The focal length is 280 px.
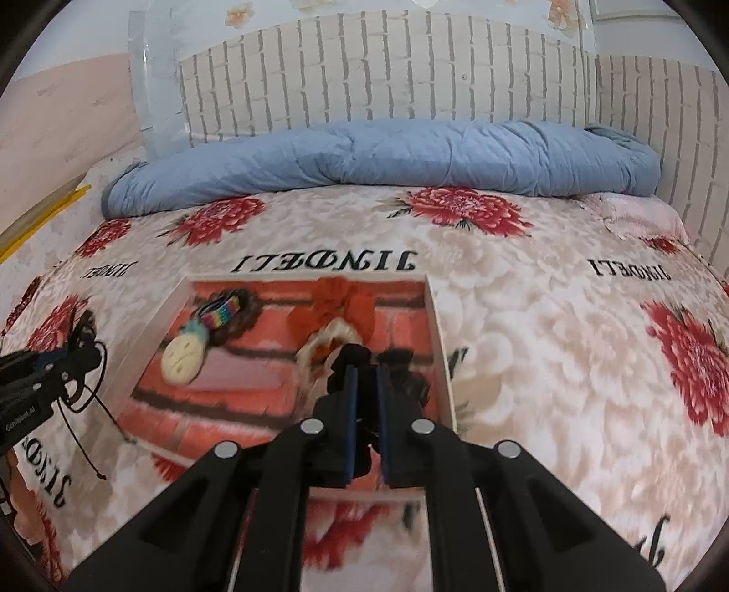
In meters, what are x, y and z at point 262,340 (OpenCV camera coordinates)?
(-0.111, 0.045, 0.287)

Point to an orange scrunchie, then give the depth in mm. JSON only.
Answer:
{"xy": [346, 301], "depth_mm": 276}

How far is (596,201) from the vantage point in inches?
21.03

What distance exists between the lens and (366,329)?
266mm

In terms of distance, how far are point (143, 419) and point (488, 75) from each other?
1316 mm

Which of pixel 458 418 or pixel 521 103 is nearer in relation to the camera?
pixel 458 418

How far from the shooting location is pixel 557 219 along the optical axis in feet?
1.671

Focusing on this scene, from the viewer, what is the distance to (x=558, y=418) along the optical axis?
0.189 metres

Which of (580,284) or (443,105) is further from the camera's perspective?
(443,105)

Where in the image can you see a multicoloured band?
(222, 310)

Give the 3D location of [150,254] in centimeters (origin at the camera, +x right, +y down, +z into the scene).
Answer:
(-48.1, -9.9, 48.7)

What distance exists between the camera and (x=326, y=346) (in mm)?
231

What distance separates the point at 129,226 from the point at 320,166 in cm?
72.9

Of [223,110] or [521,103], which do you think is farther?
[223,110]

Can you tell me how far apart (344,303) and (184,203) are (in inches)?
29.02

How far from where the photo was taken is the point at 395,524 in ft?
0.491

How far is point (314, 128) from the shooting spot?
75.1 cm

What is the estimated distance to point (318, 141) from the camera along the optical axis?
0.651m

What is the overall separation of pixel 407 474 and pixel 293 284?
0.300 m

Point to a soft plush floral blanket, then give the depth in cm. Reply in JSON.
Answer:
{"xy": [547, 319], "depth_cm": 27.8}
